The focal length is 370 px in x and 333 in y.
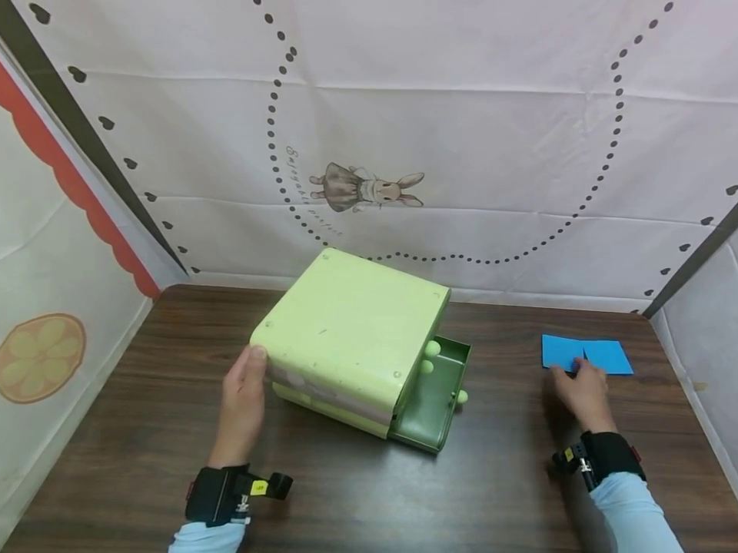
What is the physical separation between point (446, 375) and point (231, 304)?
17.85 inches

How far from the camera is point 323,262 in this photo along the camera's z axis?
1.733 ft

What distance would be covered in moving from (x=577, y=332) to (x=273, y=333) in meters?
0.577

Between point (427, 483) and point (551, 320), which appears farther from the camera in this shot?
point (551, 320)

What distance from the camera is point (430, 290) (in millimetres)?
502

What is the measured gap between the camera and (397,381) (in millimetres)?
417

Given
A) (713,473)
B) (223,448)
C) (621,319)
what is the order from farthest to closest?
(621,319) > (713,473) > (223,448)

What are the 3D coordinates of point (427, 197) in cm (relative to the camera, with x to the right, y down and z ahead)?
(9.2, -13.9, 58.0)

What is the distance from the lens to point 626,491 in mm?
410

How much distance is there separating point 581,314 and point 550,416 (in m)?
0.274

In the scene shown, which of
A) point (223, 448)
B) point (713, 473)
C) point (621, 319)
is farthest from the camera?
point (621, 319)

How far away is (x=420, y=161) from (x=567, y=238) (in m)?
0.301

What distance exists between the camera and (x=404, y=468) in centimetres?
55.3

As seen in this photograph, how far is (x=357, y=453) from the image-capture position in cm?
57.4

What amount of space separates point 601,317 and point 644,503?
423 millimetres

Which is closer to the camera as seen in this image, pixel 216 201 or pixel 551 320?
pixel 216 201

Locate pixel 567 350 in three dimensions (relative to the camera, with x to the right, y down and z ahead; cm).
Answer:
(36.8, 15.3, 65.9)

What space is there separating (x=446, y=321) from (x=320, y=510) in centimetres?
41.1

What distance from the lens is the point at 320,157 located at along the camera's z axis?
541mm

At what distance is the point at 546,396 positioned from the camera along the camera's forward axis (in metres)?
0.616

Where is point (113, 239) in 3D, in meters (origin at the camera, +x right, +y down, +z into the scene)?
(-0.417, -0.068, 0.664)

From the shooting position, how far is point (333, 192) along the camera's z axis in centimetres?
58.7

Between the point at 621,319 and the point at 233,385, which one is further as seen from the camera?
the point at 621,319
